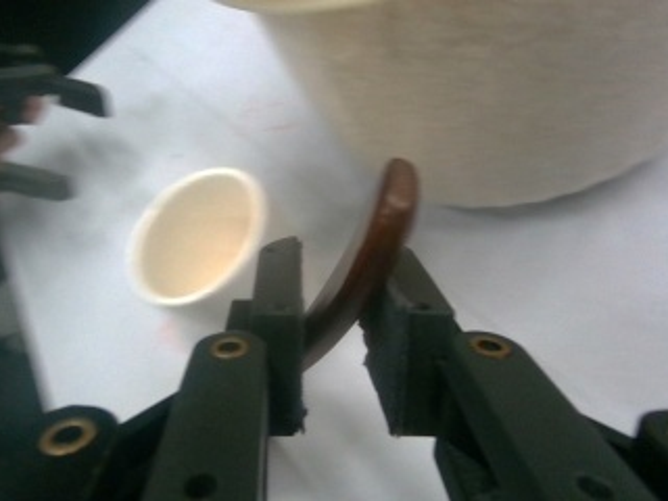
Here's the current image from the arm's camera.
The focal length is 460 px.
How far back from the point at <428, 232> is the point at <241, 30> along the optical axis? (Unit: centimeters) Spell it out. Answer: fifteen centimetres
Check which of the point at <397, 464> and the point at <349, 345> is farther from the camera. Answer: the point at <349, 345>
does the point at <598, 149> sit further than 32 centimetres away from the lens Answer: no
Range to the point at <518, 289>? (Unit: centimeters) Spell it out. Answer: nineteen centimetres
What is the distance between the camera and the point at <426, 261>? (Unit: centimeters) Spell it out. Answer: twenty-one centimetres
Say how far the point at <428, 232> is from the point at <397, 464>. (Unit: centimeters) Spell it out. Answer: ten centimetres
